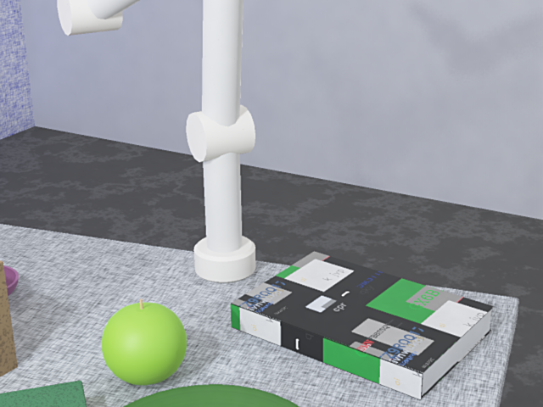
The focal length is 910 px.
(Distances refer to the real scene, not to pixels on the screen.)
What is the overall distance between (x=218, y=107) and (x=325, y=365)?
31.0cm

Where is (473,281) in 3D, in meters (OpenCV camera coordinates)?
(0.649, 0.250, 2.943)

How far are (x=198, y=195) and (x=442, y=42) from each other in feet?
3.660

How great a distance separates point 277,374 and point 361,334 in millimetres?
94

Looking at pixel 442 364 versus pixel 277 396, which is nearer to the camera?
pixel 277 396

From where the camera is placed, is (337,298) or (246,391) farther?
(337,298)

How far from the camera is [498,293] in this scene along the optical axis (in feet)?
9.387

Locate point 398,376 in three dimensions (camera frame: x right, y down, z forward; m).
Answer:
(0.122, 0.166, 0.877)

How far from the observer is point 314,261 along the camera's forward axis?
1.080 m

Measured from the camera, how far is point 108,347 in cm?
87.1

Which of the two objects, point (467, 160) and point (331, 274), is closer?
point (331, 274)

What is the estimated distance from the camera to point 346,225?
11.041 feet

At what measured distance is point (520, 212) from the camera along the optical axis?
342.2 centimetres

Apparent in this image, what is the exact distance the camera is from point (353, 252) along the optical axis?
315.2 centimetres

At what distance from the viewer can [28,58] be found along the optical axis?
14.425 feet

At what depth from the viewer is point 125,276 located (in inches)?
43.94

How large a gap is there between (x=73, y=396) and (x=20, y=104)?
380.1 centimetres
